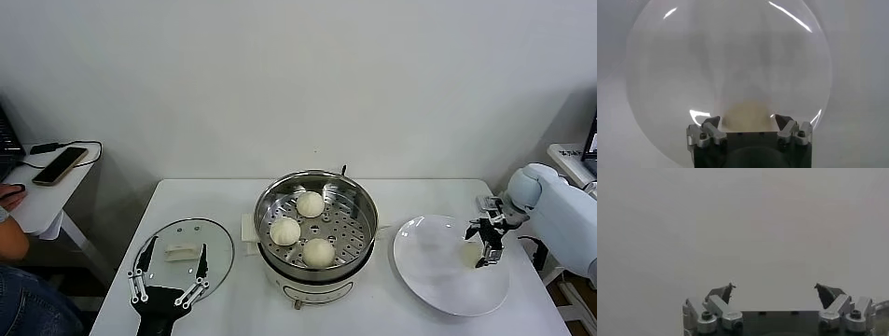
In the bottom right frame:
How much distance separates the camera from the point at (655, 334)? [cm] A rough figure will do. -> 72 centimetres
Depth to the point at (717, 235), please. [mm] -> 694 millimetres
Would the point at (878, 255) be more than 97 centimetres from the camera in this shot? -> no
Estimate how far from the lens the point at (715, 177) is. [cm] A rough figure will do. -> 68 centimetres
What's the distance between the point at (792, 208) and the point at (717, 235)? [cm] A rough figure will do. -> 24 centimetres
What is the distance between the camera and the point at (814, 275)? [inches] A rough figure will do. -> 27 inches
